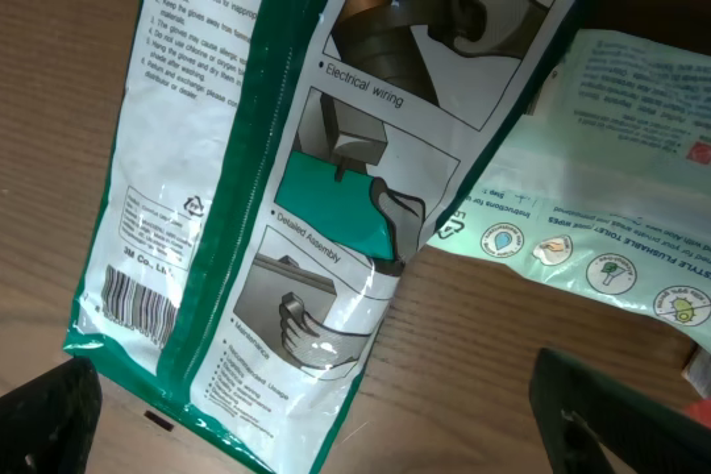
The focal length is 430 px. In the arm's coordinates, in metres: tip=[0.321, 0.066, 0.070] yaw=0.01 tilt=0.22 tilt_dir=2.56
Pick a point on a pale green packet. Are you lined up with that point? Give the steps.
Pale green packet: pixel (627, 263)
Going straight down, the gripper lands at: (332, 304)
Error right in the image ≈ 0.088 m
Error up in the image ≈ 0.015 m
Image right, in the arm's axes = (cos(yaw), sin(yaw)) = (cos(0.01), sin(0.01)) = (1.000, 0.010)
Image up, in the arm's axes = (-sin(yaw), cos(yaw)) = (-0.010, 1.000)
Move = error right × image right + error up × image up = 0.088 × (1.000, 0.010) + 0.015 × (-0.010, 1.000) = (0.088, 0.016) m
New position = tip + move = (0.321, 0.066) + (0.088, 0.016) = (0.409, 0.082) m
Distance to move = √(0.088² + 0.016²) = 0.089 m
Lined up (within 0.02 m)? 0.089 ≥ 0.02, so no
